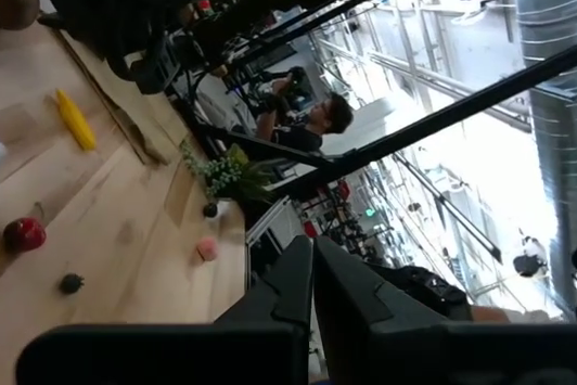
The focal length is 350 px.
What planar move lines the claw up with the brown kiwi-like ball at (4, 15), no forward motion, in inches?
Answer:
Left 10.1 inches, up 3.8 inches
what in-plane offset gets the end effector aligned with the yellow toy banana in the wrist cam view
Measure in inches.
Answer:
Left 8.9 inches, up 0.3 inches
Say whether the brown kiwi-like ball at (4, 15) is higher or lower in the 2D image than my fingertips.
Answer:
Higher
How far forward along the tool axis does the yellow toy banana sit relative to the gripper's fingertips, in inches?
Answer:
10.2 inches
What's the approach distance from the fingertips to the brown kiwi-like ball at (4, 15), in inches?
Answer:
9.6 inches
